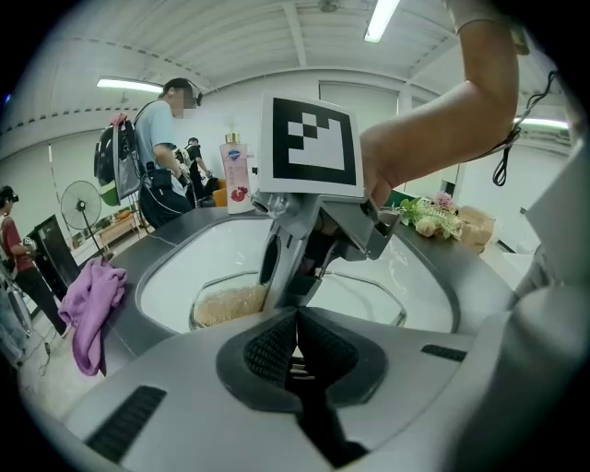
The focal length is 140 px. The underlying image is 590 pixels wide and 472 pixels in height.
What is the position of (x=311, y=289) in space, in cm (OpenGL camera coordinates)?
(1.3, -4.3, -11.2)

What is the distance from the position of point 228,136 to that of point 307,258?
1.211 ft

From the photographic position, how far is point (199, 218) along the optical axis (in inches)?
14.29

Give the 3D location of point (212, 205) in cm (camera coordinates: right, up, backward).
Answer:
(-83.9, 33.2, -126.4)

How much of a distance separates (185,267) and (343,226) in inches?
10.52

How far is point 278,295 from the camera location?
0.110m

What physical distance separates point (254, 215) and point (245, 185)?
0.279 feet

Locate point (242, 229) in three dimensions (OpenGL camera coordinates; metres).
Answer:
(-0.133, 0.022, -0.339)

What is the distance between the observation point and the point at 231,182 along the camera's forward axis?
1.075 ft

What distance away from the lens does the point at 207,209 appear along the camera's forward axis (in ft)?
1.406

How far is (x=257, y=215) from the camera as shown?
0.360 meters

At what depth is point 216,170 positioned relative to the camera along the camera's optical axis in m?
2.750

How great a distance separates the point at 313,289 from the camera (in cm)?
11.3

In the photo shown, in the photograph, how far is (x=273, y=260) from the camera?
0.497ft

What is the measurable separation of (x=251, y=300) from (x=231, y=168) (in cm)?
32.3

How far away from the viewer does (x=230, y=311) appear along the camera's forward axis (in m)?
0.124
